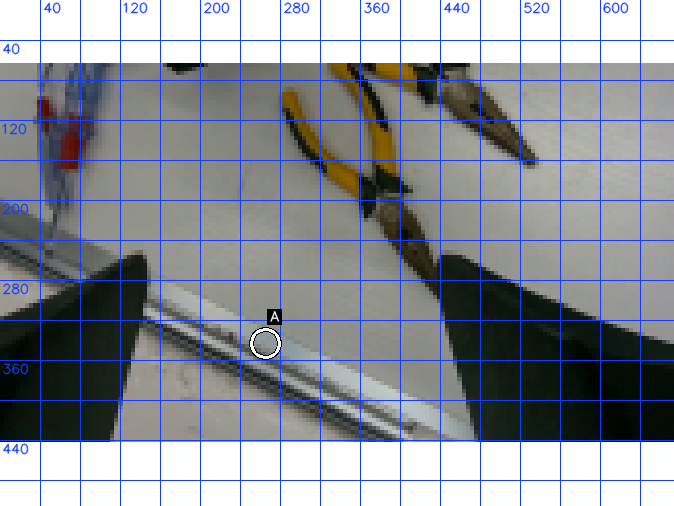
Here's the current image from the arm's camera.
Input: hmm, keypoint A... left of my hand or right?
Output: Left.
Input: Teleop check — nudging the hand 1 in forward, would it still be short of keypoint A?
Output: Yes.
